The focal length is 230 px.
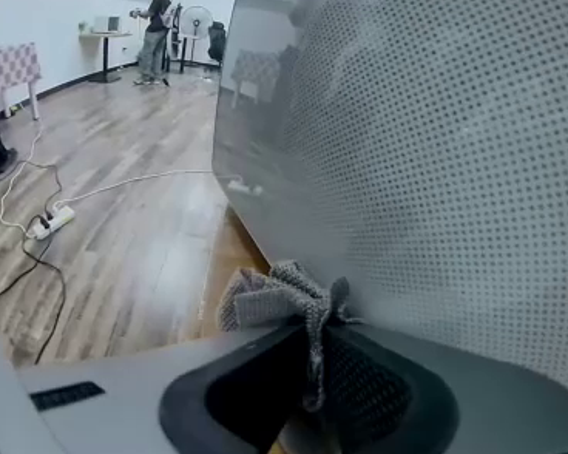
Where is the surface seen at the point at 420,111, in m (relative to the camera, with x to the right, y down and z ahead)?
(0.048, -0.041, 0.069)

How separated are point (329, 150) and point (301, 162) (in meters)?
0.018

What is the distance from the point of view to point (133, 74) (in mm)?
3339

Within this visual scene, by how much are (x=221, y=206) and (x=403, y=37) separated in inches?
55.42

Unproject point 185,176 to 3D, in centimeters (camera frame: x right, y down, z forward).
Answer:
(-67.6, -33.2, 154.5)

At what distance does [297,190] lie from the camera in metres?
0.123

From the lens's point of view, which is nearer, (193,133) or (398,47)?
(398,47)

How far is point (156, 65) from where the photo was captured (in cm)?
371.9

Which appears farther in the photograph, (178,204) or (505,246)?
(178,204)

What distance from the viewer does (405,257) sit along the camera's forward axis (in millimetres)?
89

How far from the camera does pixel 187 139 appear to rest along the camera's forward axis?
1950mm

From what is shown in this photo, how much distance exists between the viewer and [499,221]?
0.181 ft

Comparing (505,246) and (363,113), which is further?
(363,113)

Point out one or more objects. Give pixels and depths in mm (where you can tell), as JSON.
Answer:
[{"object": "small grey knitted cloth", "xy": [283, 298], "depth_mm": 104}, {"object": "dotted door panel", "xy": [524, 121]}]

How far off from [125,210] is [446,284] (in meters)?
1.474

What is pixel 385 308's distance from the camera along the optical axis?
3.88 inches

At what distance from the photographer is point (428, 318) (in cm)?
8.3

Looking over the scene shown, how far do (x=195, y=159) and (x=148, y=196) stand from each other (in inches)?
21.22
